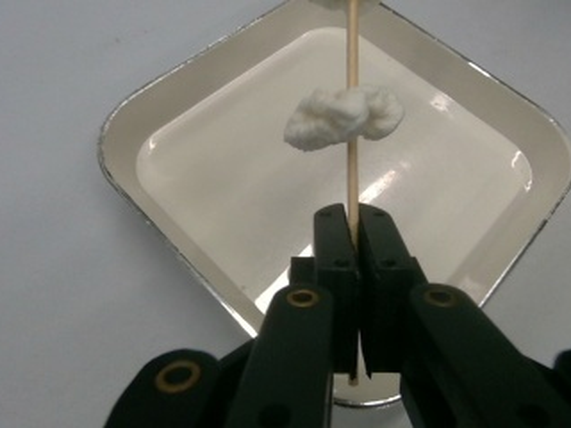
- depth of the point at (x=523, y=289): 14 centimeters
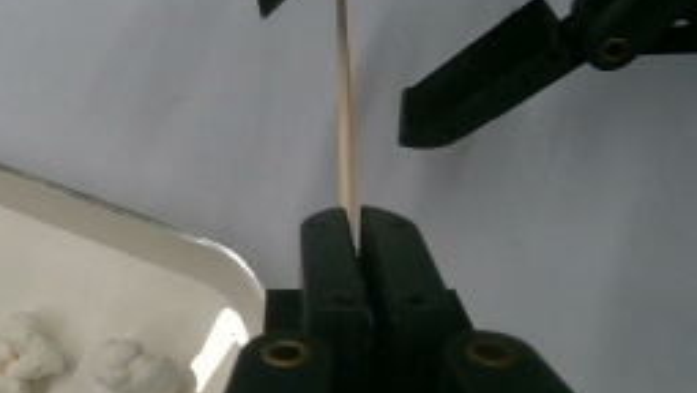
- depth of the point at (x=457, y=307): 8 centimeters
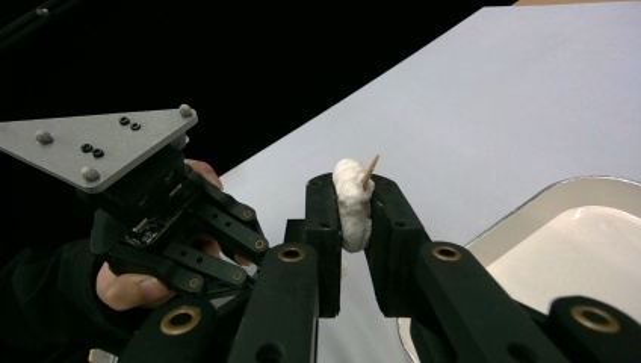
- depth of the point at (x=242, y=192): 42 centimeters
